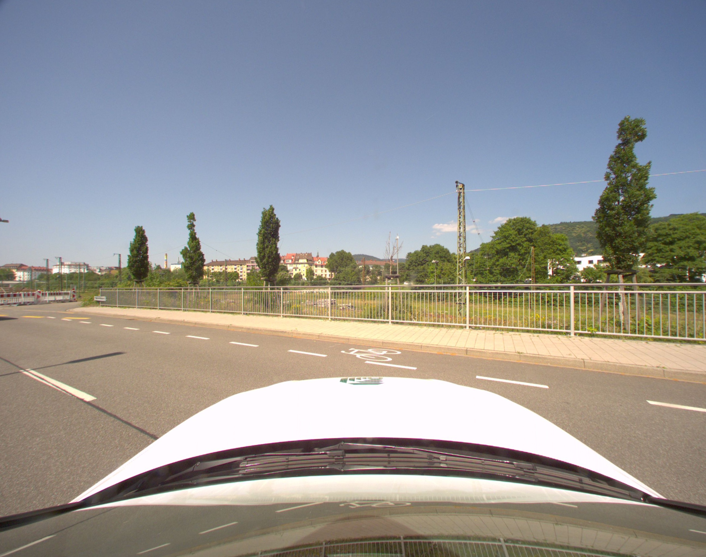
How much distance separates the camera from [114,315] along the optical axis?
1363 centimetres

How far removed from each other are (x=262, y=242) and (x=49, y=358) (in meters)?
9.13

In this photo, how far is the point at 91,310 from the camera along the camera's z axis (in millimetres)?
16859

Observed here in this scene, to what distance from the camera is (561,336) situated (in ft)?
21.8

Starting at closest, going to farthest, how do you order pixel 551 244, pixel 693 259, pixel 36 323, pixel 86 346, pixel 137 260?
1. pixel 86 346
2. pixel 36 323
3. pixel 137 260
4. pixel 693 259
5. pixel 551 244

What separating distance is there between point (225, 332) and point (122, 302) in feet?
46.8

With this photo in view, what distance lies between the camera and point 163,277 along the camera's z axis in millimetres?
31914

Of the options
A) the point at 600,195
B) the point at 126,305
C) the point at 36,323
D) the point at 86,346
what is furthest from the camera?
the point at 126,305

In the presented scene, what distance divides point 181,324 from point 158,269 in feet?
89.4

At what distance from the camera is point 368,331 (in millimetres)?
7734

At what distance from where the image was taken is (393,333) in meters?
7.46

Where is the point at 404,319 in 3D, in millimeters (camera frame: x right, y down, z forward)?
(1794, 1619, 10080)

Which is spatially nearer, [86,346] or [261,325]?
[86,346]

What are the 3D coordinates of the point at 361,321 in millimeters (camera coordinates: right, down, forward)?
(121, 1596, 9584)

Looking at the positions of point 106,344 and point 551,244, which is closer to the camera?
point 106,344

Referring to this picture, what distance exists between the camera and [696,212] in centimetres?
5797

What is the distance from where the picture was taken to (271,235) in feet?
46.8

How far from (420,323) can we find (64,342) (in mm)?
10667

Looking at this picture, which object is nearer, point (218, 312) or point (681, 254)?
point (218, 312)

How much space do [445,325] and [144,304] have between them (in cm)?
1814

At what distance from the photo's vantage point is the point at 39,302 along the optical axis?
23.2m

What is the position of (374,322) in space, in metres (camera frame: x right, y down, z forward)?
(0.59, 1.60, 9.35)

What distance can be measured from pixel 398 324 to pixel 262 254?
851 centimetres
